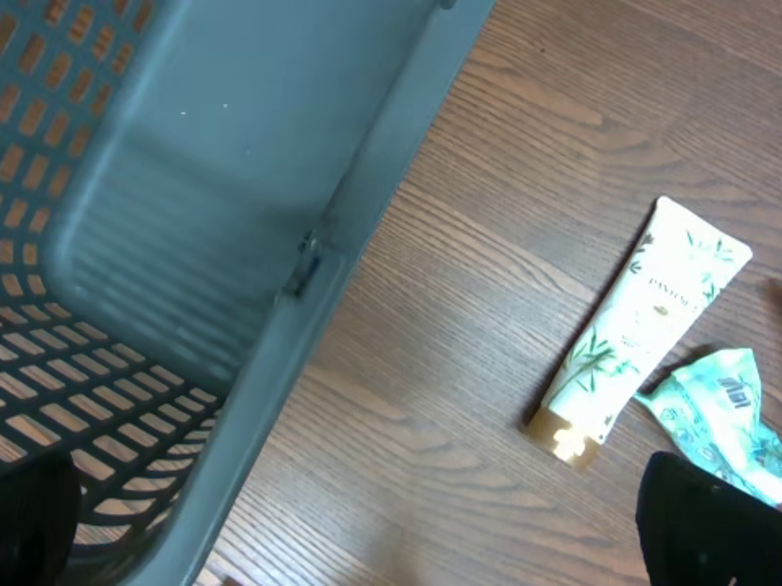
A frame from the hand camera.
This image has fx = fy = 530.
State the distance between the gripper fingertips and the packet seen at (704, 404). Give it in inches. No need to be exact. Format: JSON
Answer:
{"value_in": 15}
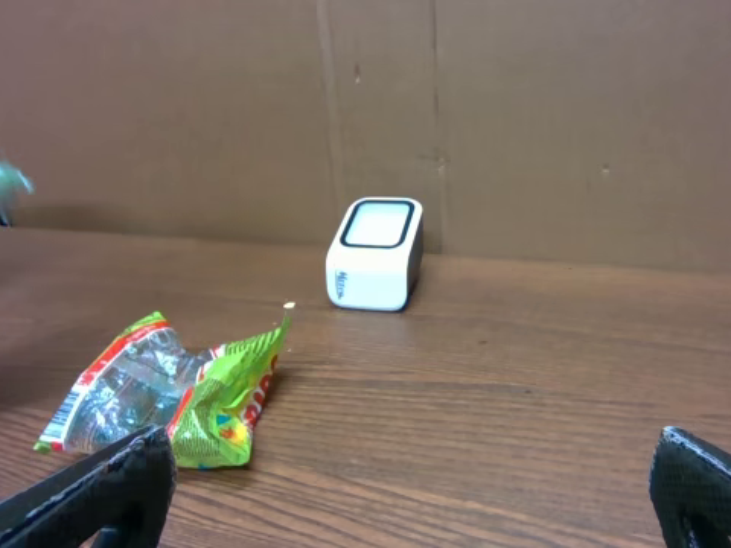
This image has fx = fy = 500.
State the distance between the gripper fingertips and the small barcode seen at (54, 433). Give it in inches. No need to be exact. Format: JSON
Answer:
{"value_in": 13}
